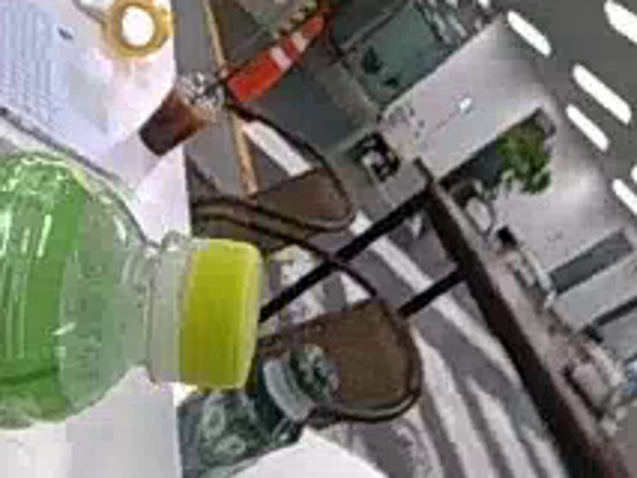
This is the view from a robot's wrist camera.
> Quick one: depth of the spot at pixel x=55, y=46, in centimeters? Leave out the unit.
98.2
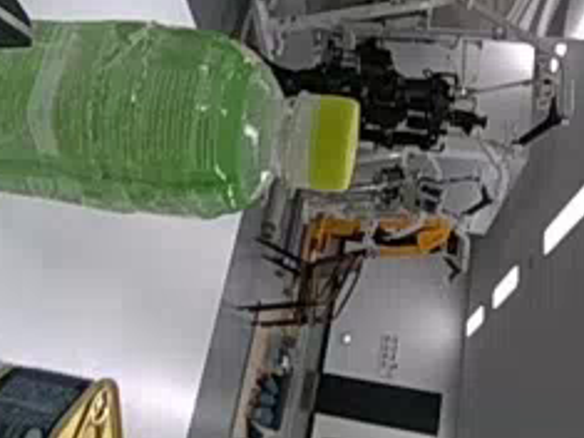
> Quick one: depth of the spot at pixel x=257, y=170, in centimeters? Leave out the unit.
17.7
